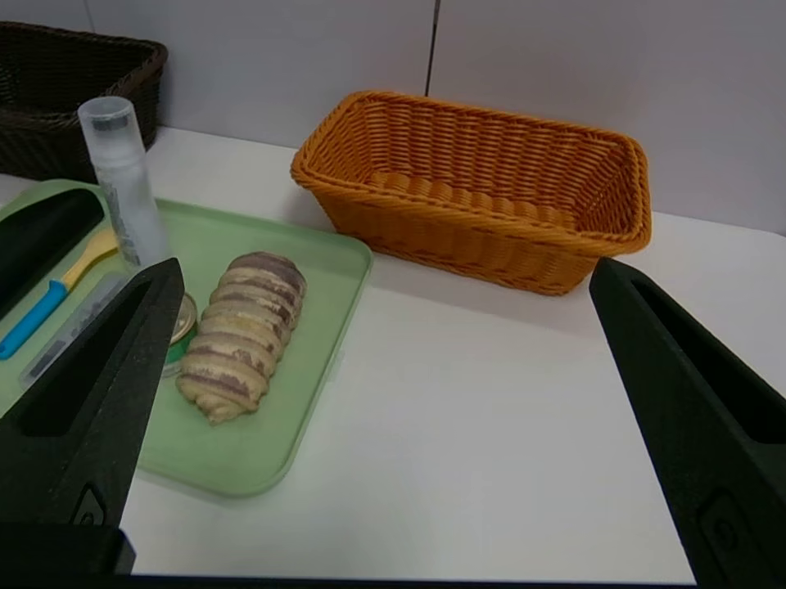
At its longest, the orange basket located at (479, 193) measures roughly eleven inches.
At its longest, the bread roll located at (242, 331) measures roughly five inches.
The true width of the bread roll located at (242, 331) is three inches.
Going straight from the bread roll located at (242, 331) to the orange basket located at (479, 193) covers thirteen inches.
